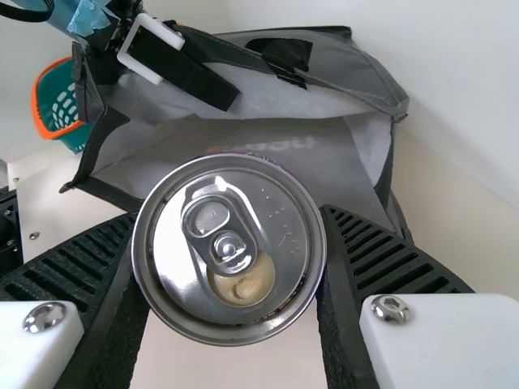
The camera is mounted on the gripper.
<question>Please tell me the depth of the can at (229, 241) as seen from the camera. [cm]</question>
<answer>The depth is 9cm.</answer>
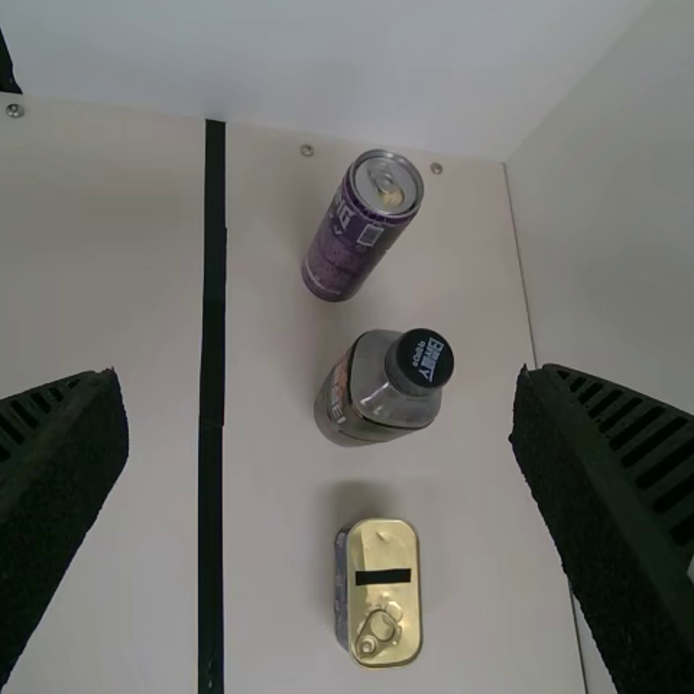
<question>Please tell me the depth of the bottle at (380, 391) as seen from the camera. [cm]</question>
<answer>The depth is 36cm.</answer>
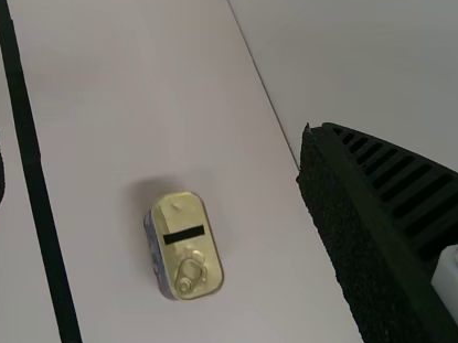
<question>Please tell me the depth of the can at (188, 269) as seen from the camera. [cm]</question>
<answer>The depth is 41cm.</answer>
